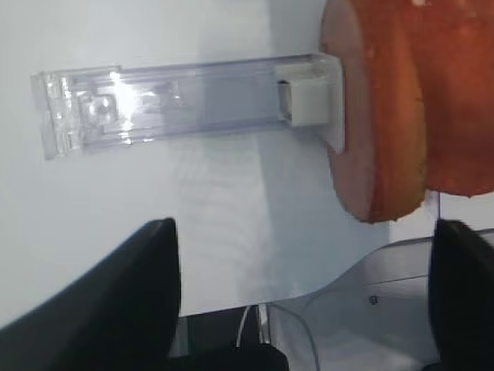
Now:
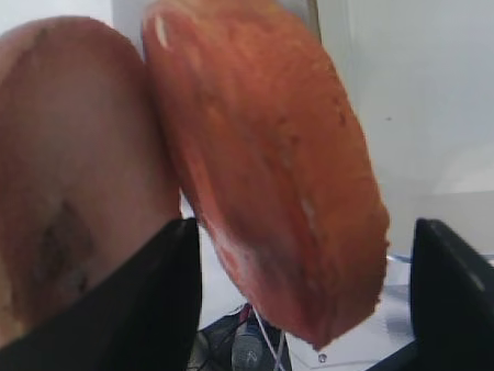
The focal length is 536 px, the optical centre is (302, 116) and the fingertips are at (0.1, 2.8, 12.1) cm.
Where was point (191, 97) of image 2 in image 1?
[443, 30]
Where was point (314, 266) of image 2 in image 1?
out of view
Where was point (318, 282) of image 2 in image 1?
out of view
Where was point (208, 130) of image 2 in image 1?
[452, 47]
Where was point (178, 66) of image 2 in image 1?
[432, 12]
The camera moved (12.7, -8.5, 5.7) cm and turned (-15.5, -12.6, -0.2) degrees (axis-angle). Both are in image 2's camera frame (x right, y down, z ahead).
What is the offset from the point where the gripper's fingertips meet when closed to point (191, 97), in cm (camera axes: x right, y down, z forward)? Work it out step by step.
Match in image 1: (443, 30)
Lens distortion: small
Without the rotation = (443, 30) rotated by (15.5, 12.6, 0.2) degrees = (601, -146)
Shift in x = 601 - 191 = 410 px
Pixels from centre = 601 - 302 = 299 px
Depth = (focal length * move right - pixels from centre * move ahead) / shift = (536 * 12.7 - 299 * 5.7) / 410 = (6807.2 - 1704.3) / 410 = 5102.9 / 410 = 12.4 cm
Right of the camera = (x - centre x) * depth / focal length = (191 - 302) * 12.4 / 536 = -2.6 cm
Down from the camera = (y - centre y) * depth / focal length = (97 - 116) * 12.4 / 536 = -0.4 cm
From the fingertips = (right, down, depth) - fingertips = (-2.6, -0.4, 12.4) - (0.1, 2.8, 12.1) = (-2.7, -3.2, 0.3) cm
Would closing now pinch that exact spot? no
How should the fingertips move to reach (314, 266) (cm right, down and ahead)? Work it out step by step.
Match in image 1: out of view, so can't triangulate
Depth: about 10.3 cm
Right of the camera = (x - centre x) * depth / focal length = (314 - 302) * 10.3 / 536 = 0.2 cm
Down from the camera = (y - centre y) * depth / focal length = (266 - 116) * 10.3 / 536 = 2.9 cm
From the fingertips = (right, down, depth) - fingertips = (0.2, 2.9, 10.3) - (0.1, 2.8, 12.1) = (0.1, 0.1, -1.8) cm
Would closing now pinch that exact spot? yes
